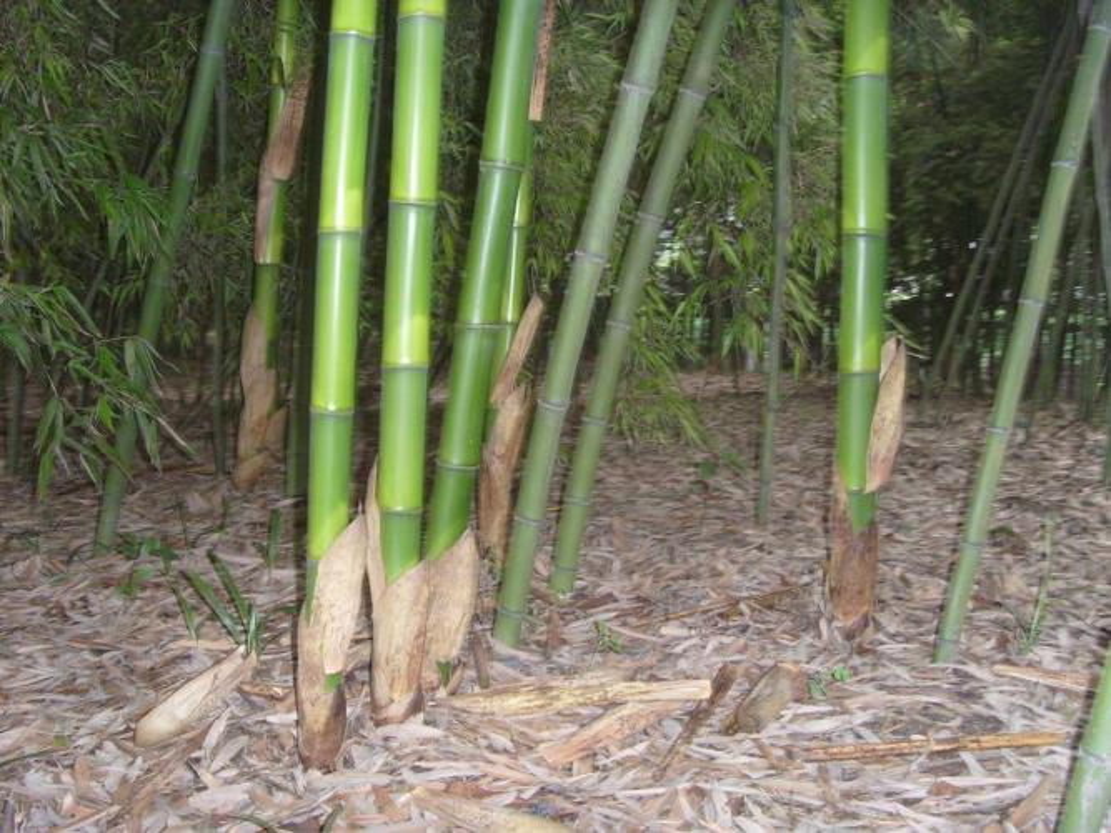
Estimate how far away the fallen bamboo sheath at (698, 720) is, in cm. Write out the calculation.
Edges: (734, 663), (660, 778)
Real size ~ 20.1 cm
Apparent size = sqrt((734 - 660)**2 + (778 - 663)**2) = 137 px
Focal length ~ 1030 px
Depth = focal length * real size / apparent size = 1030 * 20.1 / 137 = 151.1 cm
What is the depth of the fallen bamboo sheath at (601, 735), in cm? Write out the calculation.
Edges: (548, 765), (675, 702)
Real size ~ 19.9 cm
Apparent size = sqrt((675 - 548)**2 + (765 - 702)**2) = 142 px
Depth = focal length * real size / apparent size = 1030 * 19.9 / 142 = 144.3 cm
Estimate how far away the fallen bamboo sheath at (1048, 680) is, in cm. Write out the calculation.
Edges: (991, 669), (1092, 685)
Real size ~ 16.0 cm
Apparent size = sqrt((1092 - 991)**2 + (685 - 669)**2) = 102 px
Depth = focal length * real size / apparent size = 1030 * 16.0 / 102 = 161.6 cm
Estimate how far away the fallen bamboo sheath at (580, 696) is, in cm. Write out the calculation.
Edges: (447, 705), (710, 683)
Real size ~ 39.1 cm
Apparent size = sqrt((710 - 447)**2 + (705 - 683)**2) = 264 px
Depth = focal length * real size / apparent size = 1030 * 39.1 / 264 = 152.5 cm
